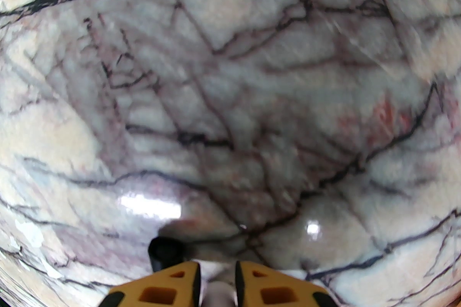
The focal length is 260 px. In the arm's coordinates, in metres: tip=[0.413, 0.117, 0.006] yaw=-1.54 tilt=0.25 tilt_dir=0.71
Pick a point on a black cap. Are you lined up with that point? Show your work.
Black cap: pixel (166, 255)
Going straight down, the gripper lands at: (227, 245)
Error right in the picture ≈ -0.022 m
Error up in the picture ≈ -0.002 m
Picture right, in the arm's axes = (cos(yaw), sin(yaw)) = (cos(-1.54), sin(-1.54)) = (0.031, -1.000)
Picture up, in the arm's axes = (-sin(yaw), cos(yaw)) = (1.000, 0.031)
Move = error right × picture right + error up × picture up = -0.022 × (0.031, -1.000) + (-0.002) × (1.000, 0.031) = (-0.003, 0.022) m
Target = tip + move = (0.413, 0.117) + (-0.003, 0.022) = (0.410, 0.139) m
Length of the move = √((-0.003)² + 0.022²) = 0.022 m
Lined up (within 0.02 m)? 0.022 ≥ 0.02, so no
